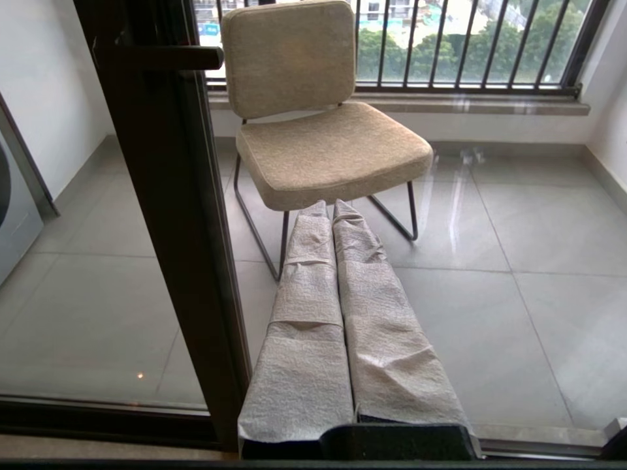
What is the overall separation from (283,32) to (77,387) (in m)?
1.335

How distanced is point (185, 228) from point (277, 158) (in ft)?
2.920

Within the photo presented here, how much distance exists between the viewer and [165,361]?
4.098 ft

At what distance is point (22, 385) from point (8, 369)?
8.7cm

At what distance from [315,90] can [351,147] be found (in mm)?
351

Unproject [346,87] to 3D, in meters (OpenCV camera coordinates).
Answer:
(0.129, -0.585, 1.710)

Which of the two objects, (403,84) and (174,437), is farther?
(403,84)

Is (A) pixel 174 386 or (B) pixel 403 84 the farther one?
(B) pixel 403 84

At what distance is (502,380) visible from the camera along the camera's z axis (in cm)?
123.5

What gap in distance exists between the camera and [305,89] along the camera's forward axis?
5.415 feet

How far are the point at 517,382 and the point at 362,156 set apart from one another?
826 mm

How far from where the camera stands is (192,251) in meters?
0.577

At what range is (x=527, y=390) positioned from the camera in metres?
1.214

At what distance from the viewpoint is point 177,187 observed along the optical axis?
507 millimetres

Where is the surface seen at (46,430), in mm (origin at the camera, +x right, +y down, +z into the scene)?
(-704, 515, 1072)

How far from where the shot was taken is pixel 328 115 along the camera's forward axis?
5.528ft

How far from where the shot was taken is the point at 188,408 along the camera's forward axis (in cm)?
109.0

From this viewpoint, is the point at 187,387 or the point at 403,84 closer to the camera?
the point at 187,387

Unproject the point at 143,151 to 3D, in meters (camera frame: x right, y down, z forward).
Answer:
(-0.194, -0.094, 0.477)

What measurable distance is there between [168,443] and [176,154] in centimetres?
88.8

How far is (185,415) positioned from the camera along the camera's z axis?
104.7 centimetres
